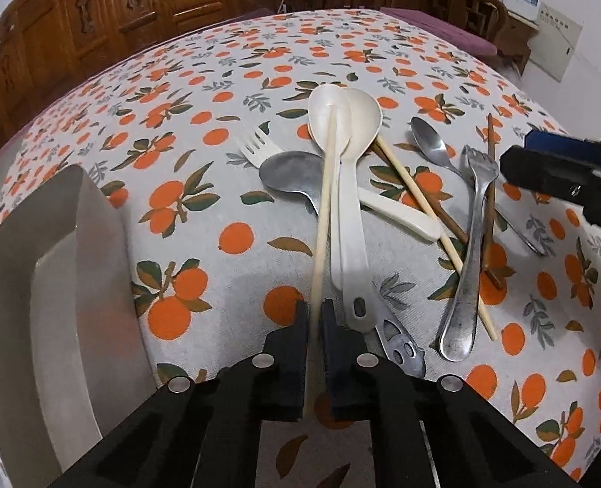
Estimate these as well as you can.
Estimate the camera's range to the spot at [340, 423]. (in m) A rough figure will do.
Around 0.10 m.

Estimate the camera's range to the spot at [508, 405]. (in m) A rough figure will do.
Around 0.09 m.

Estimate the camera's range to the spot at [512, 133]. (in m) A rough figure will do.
Around 0.21 m.

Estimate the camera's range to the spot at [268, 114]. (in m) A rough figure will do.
Around 0.21 m.

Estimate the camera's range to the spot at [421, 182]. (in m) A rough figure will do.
Around 0.17 m.

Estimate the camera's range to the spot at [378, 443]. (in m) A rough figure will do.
Around 0.05 m.

